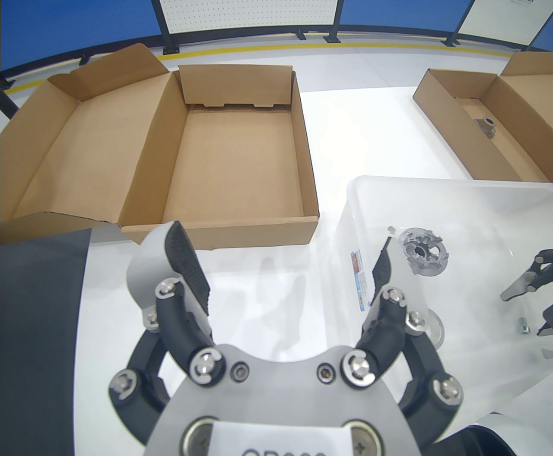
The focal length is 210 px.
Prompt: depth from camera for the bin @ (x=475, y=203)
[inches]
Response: 10.6 inches

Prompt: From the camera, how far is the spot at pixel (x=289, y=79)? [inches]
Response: 14.5 inches

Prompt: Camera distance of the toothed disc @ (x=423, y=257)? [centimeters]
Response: 22.8 centimeters

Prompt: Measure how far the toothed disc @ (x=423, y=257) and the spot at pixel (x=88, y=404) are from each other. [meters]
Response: 0.405 meters

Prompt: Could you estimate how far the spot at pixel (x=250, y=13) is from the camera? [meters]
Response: 1.307 meters

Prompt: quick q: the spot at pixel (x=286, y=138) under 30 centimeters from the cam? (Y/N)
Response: N

